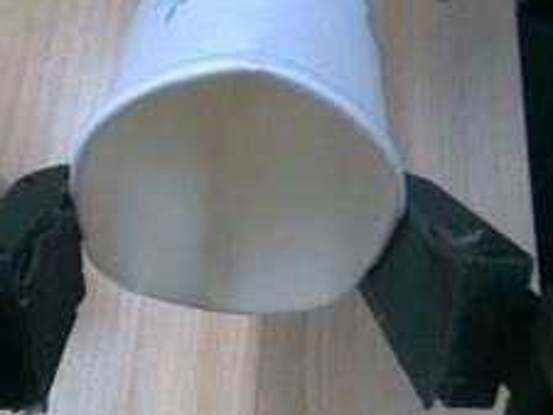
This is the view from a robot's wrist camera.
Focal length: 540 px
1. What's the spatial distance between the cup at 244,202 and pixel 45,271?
about 3.4 centimetres
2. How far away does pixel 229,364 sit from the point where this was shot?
about 21.1 centimetres
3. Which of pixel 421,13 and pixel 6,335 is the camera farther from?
pixel 421,13
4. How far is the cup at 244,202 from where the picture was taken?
about 8.9 centimetres
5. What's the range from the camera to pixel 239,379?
about 20.9 centimetres
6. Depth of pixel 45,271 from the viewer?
about 7.9 centimetres
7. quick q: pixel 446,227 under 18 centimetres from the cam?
yes
